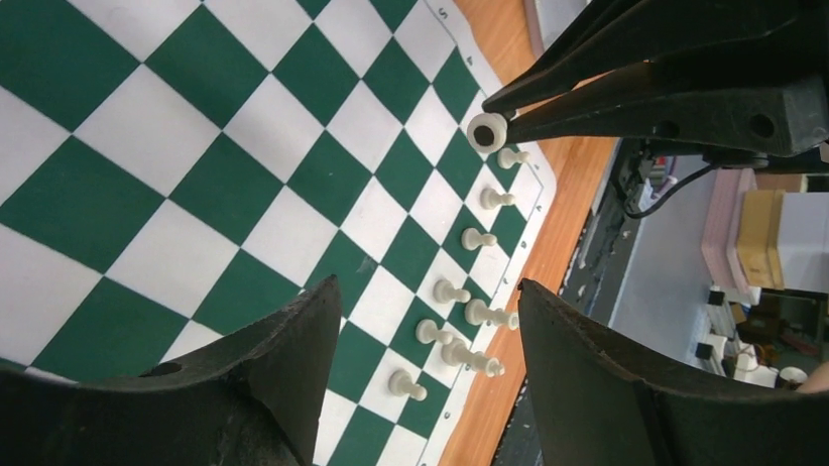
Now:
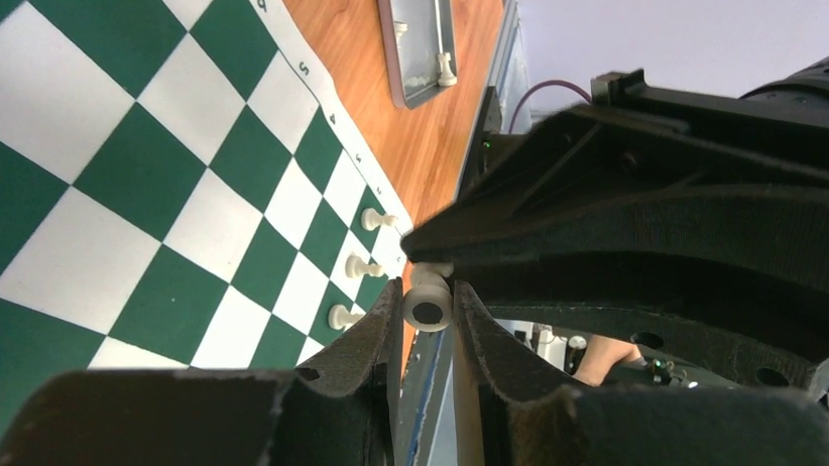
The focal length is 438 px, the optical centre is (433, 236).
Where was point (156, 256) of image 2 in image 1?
[321, 137]
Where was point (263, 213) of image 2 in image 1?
[403, 125]
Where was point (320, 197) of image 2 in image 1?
[456, 126]
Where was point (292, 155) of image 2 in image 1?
[430, 83]
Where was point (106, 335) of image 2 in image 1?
[284, 184]
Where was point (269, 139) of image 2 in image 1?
[410, 66]
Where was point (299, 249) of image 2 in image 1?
[435, 166]
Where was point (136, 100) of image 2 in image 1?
[313, 21]
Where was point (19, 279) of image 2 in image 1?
[238, 127]
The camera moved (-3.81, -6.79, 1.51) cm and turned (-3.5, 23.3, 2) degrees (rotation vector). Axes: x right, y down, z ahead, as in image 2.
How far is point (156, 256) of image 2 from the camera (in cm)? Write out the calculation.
Same point in image 1: (321, 137)
Lens distortion: small
With the camera's turn undone = (321, 137) rotated by (3.5, -23.3, -2) degrees = (85, 90)
Parallax in y = 90 - 256 = -166 px
Pixels from centre = 90 - 236 = -146 px
Depth = (focal length * move down - pixels from centre * move ahead) / parallax = (438 * (-6.79) - (-146) * 1.51) / (-166) = (-2974.02 - (-220.46)) / (-166) = -2753.56 / (-166) = 16.6 cm
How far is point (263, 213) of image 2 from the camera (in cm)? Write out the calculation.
Same point in image 1: (403, 125)
Lens distortion: small
With the camera's turn undone = (403, 125) rotated by (3.5, -23.3, -2) degrees = (200, 84)
Parallax in y = 84 - 213 = -129 px
Pixels from centre = 84 - 236 = -152 px
Depth = (focal length * move down - pixels from centre * move ahead) / parallax = (438 * (-6.79) - (-152) * 1.51) / (-129) = (-2974.02 - (-229.52)) / (-129) = -2744.5 / (-129) = 21.3 cm
